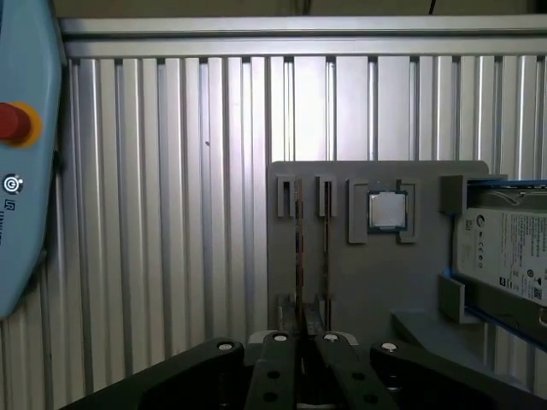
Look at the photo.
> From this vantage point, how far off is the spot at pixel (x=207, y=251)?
about 32.3 centimetres
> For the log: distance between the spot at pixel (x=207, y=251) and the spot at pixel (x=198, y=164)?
about 8.3 centimetres
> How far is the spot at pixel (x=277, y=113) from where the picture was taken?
about 31.5 centimetres
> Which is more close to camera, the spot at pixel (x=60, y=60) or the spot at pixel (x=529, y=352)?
the spot at pixel (x=60, y=60)
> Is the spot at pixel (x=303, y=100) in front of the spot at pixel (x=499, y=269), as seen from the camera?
no
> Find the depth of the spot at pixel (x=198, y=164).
about 31.8 centimetres
